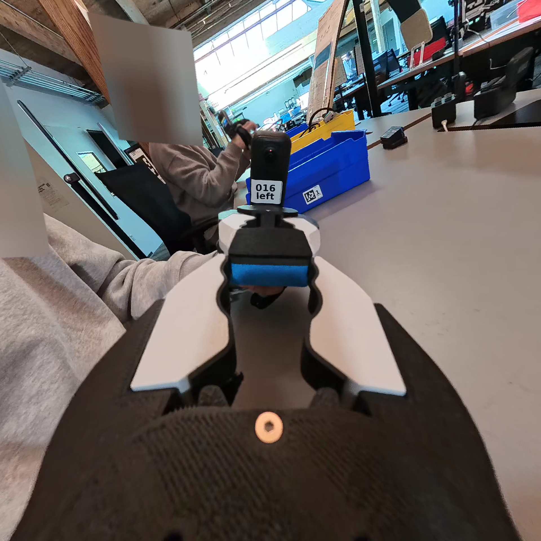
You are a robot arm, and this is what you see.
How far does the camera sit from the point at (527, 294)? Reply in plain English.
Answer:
Its depth is about 19 cm.
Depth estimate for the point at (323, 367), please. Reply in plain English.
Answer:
The depth is 7 cm.
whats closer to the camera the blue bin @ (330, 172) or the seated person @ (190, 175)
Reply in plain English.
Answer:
The blue bin is nearer the lens.
